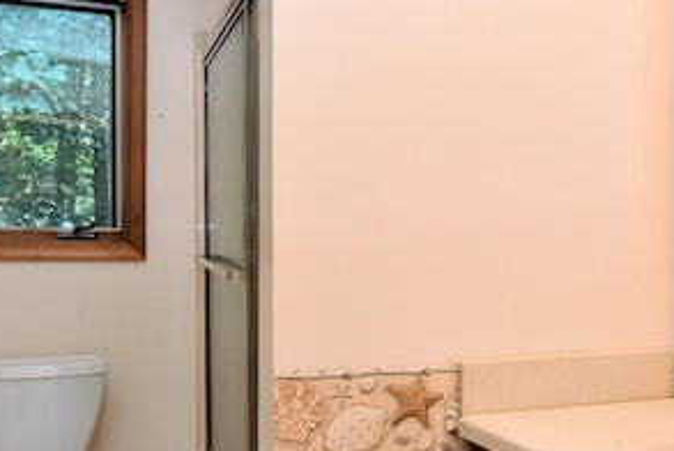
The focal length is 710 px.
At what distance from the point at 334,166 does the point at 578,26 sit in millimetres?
588

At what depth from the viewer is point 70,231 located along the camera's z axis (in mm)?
2424

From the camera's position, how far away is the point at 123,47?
2518 millimetres

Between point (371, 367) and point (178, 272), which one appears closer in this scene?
point (371, 367)

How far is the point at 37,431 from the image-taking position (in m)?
2.13

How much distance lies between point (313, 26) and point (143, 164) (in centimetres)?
137

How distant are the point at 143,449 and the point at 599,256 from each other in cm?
173

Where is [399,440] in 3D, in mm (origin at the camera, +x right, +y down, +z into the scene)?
(114, 395, 1269)

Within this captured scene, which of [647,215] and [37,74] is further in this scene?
[37,74]

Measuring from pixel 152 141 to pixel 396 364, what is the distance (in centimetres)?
153

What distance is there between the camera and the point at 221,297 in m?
2.11

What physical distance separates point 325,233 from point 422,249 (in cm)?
19

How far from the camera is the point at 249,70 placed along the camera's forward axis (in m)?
1.72

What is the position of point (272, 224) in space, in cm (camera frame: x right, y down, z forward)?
(-11, 0, 122)

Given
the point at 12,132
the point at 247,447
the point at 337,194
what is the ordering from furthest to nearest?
the point at 12,132
the point at 247,447
the point at 337,194

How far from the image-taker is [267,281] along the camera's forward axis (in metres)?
1.25

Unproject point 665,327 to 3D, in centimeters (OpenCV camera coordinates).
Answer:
(69, 22, 146)

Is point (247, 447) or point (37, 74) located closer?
point (247, 447)

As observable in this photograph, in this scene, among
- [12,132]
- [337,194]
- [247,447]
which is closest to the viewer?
[337,194]

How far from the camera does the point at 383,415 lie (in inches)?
49.5

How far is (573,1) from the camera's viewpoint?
1.42 metres

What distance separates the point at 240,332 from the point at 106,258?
0.81 metres

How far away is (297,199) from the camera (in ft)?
4.04
